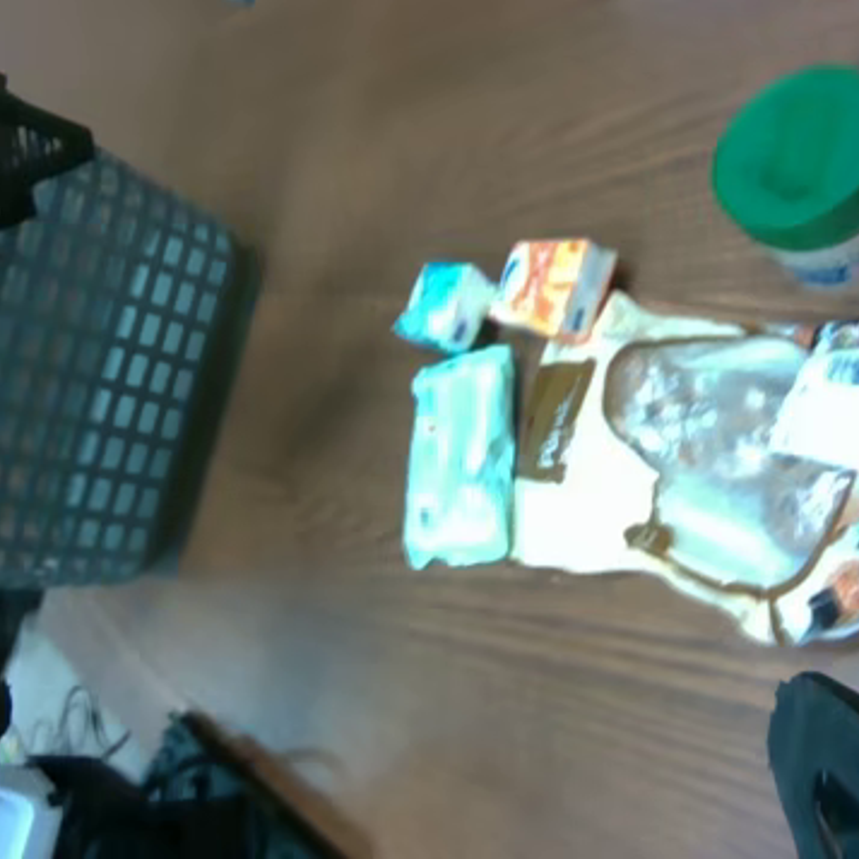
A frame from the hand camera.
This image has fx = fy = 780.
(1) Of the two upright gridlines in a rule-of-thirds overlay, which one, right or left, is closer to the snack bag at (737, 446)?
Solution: right
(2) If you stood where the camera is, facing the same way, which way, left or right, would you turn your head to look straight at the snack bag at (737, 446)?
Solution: right
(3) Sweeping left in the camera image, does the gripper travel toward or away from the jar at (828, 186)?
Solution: away from
